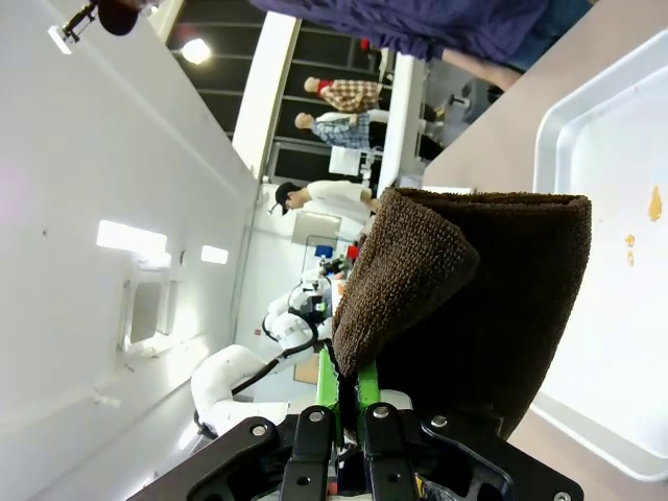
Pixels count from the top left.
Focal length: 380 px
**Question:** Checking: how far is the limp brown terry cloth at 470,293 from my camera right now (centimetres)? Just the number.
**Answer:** 13

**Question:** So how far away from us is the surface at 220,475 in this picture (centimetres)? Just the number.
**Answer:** 8

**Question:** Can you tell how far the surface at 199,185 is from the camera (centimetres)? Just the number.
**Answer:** 380

